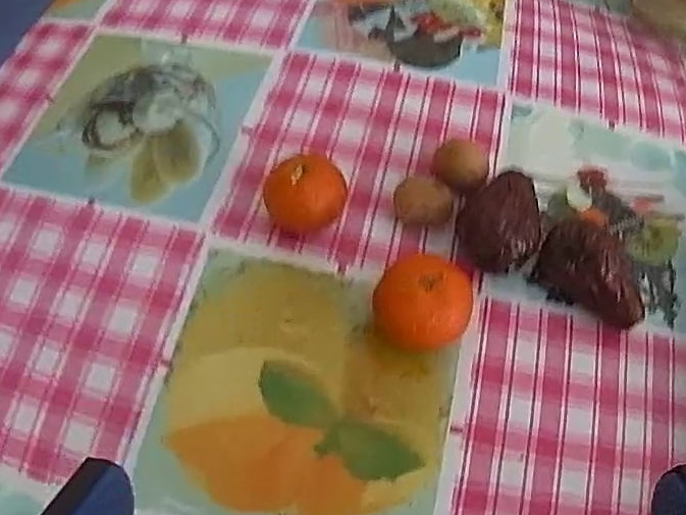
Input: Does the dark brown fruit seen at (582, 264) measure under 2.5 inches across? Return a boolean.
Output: True
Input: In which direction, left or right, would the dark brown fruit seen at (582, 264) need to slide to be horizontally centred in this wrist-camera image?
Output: left
